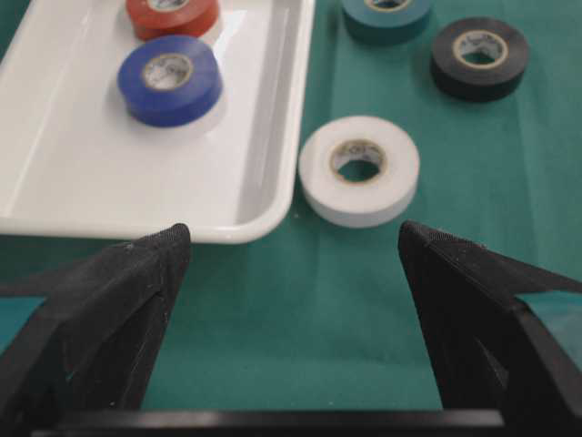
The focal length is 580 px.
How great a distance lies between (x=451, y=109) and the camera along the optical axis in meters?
0.41

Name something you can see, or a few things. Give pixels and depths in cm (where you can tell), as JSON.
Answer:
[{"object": "blue tape roll", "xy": [171, 80], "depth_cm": 43.6}, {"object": "teal roll", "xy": [387, 16], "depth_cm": 43.4}, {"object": "white roll", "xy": [360, 168], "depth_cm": 38.5}, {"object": "black roll", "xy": [480, 56], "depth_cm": 42.5}, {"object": "white case", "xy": [72, 173], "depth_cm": 41.0}, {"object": "red tape roll", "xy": [173, 14]}]

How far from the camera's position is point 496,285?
10.9cm

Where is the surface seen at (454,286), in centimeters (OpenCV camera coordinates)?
(3.7, 1.6, 12.4)

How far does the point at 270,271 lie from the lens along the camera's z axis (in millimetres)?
356

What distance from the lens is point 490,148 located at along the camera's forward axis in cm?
38.5

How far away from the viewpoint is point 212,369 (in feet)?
1.08

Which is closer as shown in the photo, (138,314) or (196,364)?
(138,314)

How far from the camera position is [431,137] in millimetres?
394

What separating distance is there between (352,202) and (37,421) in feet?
0.92

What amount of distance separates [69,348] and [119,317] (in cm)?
2.2

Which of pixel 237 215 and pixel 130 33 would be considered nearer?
pixel 237 215

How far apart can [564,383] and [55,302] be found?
0.08 meters

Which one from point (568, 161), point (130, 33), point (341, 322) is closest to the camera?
point (341, 322)

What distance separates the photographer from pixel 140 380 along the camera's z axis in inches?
5.10

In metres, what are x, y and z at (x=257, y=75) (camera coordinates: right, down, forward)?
(-0.020, -0.106, 0.441)

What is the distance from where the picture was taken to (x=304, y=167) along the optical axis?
14.57 inches

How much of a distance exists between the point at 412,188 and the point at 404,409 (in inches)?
5.10
